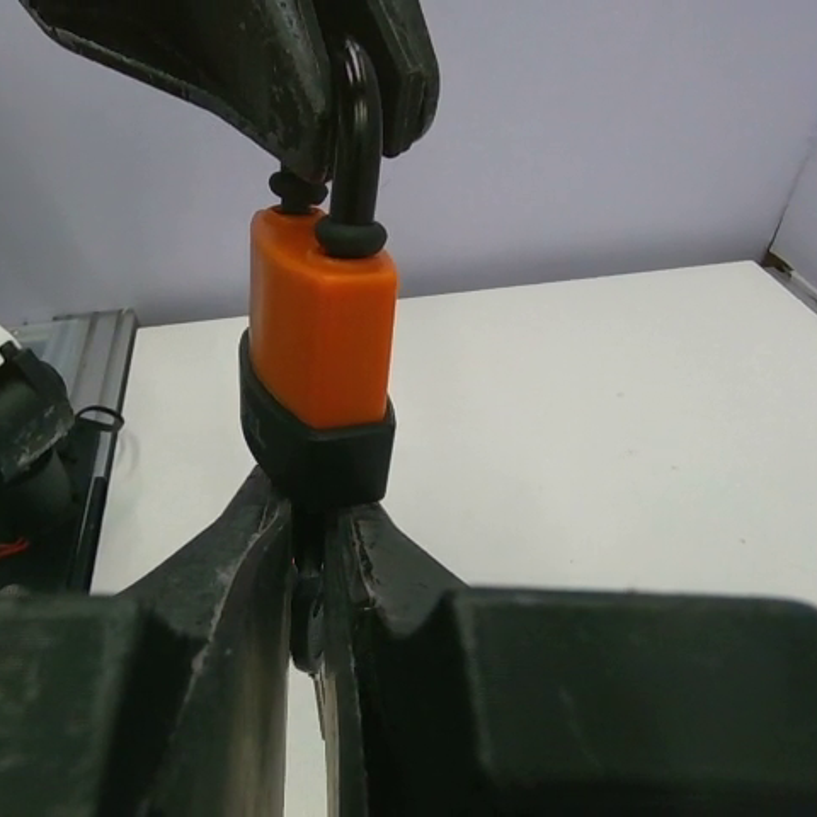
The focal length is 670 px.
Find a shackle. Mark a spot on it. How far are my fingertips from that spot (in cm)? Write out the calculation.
Where the fingertips would meet: at (309, 487), depth ~ 14.9 cm
Shackle: at (359, 143), depth ~ 9.9 cm
Forward = object depth - fingertip depth = 9.9 - 14.9 = -5.0 cm
Right of the fingertips ~ 0.8 cm
Down from the fingertips ~ -5.7 cm
Distance = sqrt(forward**2 + right**2 + down**2) = sqrt((-5.0)**2 + 0.8**2 + (-5.7)**2) = 7.6 cm
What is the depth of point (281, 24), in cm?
9.6
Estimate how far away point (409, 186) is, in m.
0.696
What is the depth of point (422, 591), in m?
0.080
